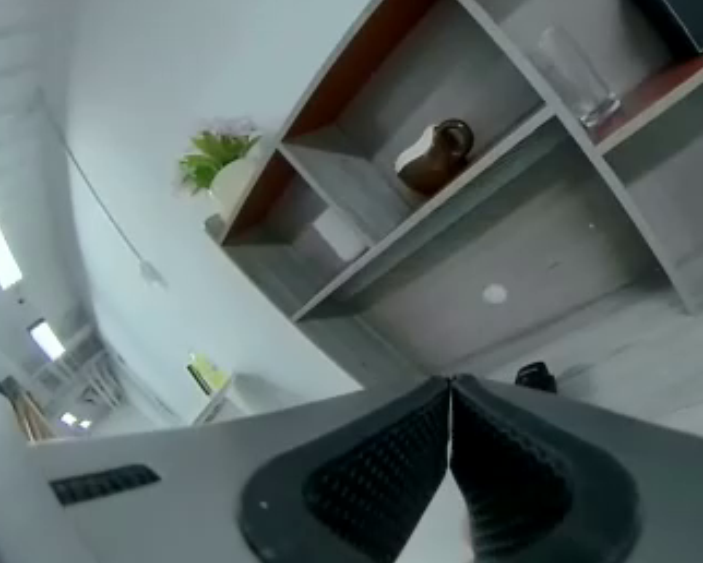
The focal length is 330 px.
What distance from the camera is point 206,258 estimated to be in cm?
117.4

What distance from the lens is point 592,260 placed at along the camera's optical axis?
0.44 meters

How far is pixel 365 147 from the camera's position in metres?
0.54

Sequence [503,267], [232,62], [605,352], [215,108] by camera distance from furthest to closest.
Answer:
[215,108] → [232,62] → [503,267] → [605,352]

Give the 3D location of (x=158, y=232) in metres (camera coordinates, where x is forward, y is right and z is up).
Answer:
(1.304, -0.775, 0.167)

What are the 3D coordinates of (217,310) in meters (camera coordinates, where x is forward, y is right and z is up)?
(1.369, -0.536, -0.124)

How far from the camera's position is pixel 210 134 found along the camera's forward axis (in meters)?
0.58

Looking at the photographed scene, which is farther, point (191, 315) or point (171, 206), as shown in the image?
point (191, 315)

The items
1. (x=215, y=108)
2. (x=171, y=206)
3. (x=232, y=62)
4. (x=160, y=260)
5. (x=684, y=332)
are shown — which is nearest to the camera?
(x=684, y=332)

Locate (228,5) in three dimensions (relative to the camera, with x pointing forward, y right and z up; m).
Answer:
(0.541, -0.290, 0.527)

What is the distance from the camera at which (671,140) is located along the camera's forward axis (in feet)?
0.89

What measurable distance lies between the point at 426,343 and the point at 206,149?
0.61m

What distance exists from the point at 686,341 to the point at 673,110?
31.0cm

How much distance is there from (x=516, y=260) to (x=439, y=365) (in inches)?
14.34

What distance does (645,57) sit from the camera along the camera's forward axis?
23.6 cm

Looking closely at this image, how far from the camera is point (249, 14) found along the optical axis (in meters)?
0.52

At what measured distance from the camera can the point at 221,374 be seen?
1.60m

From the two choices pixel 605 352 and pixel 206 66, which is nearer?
pixel 605 352

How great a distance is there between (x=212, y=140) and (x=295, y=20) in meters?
0.26

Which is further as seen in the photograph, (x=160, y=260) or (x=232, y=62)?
(x=160, y=260)

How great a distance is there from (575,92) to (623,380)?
15.20 inches

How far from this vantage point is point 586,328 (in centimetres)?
45.3

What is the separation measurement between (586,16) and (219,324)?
152.7 cm
